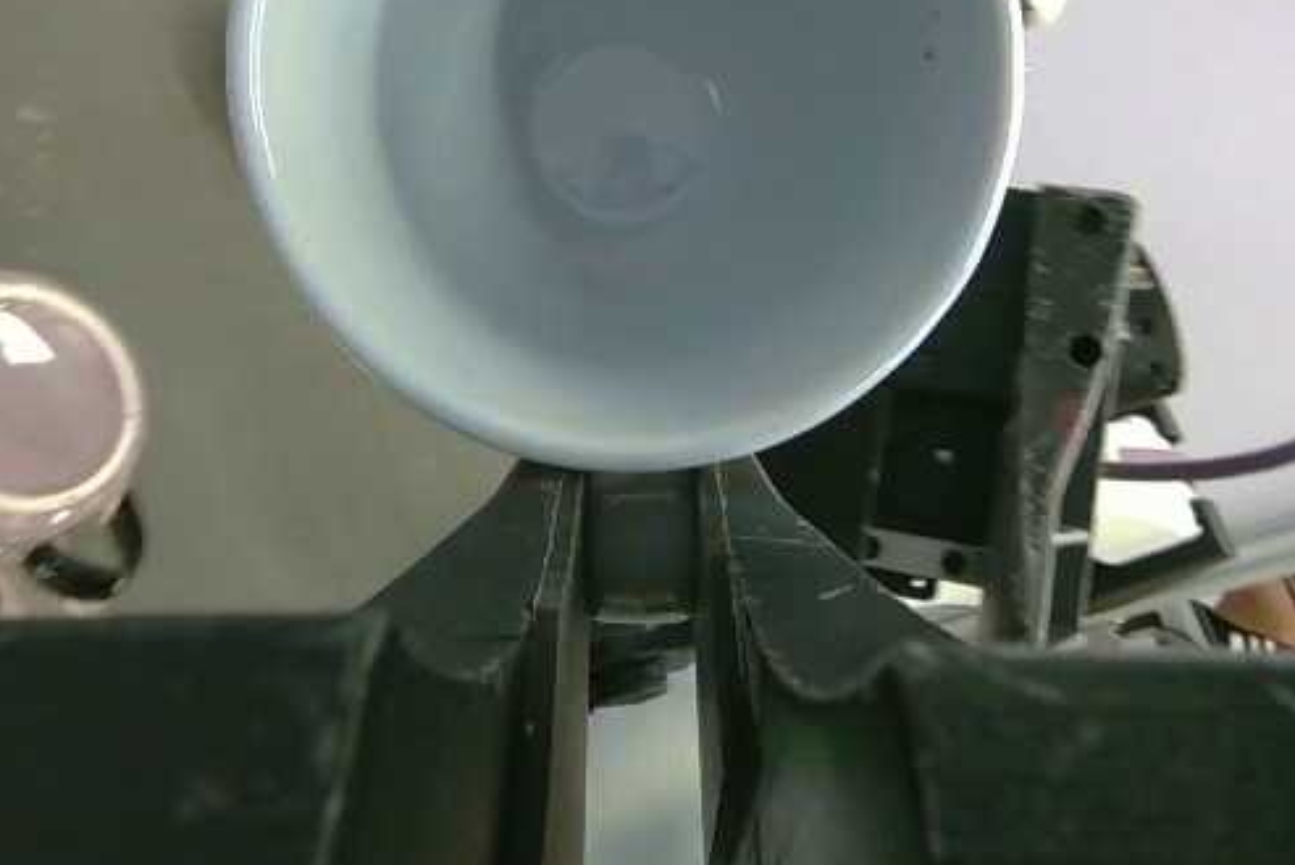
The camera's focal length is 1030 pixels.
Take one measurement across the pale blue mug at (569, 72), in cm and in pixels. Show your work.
Physical size ≈ 8.7 cm
Endpoints: (232, 72), (1020, 72)
Apparent size = 1020 - 232 = 788 px
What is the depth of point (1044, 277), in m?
0.229
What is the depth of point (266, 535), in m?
0.491
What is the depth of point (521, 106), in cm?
15.9
